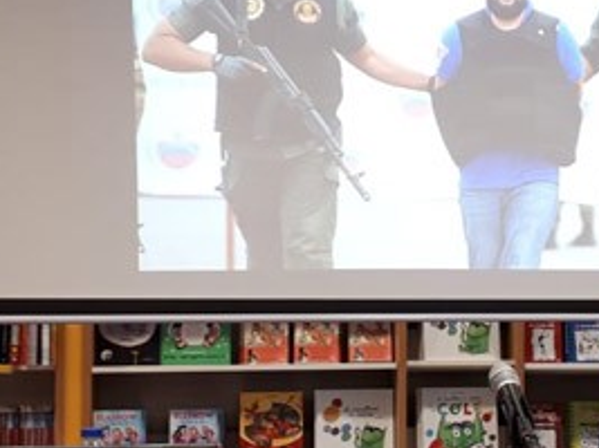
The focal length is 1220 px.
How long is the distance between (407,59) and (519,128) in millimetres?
336

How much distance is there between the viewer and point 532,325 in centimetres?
461

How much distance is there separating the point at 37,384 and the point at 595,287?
251 centimetres

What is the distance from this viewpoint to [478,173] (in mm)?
3073

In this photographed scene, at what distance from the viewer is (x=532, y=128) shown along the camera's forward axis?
3.08 m

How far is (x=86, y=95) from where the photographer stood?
301 cm

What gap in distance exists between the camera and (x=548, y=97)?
3.08 metres

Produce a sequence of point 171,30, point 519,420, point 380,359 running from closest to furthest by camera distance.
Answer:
point 519,420, point 171,30, point 380,359

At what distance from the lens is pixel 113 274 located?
3027 millimetres

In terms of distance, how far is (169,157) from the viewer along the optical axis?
9.89 feet

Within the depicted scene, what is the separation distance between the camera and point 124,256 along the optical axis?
3.03 metres

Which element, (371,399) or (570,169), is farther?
(371,399)

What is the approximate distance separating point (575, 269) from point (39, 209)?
53.3 inches

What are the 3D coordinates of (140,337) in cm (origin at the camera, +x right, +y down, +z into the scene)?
(-57, 41, 448)

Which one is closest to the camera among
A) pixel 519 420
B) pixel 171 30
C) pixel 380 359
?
pixel 519 420

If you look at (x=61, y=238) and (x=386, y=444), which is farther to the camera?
(x=386, y=444)

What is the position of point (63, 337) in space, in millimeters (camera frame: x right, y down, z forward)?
(-833, 403, 4418)

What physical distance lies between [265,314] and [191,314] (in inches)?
7.1

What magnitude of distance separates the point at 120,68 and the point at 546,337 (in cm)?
226

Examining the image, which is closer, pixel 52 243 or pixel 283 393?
pixel 52 243

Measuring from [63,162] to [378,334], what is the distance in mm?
1844

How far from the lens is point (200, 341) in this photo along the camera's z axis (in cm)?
450

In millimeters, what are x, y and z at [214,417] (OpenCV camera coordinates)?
(-318, 731, 4634)
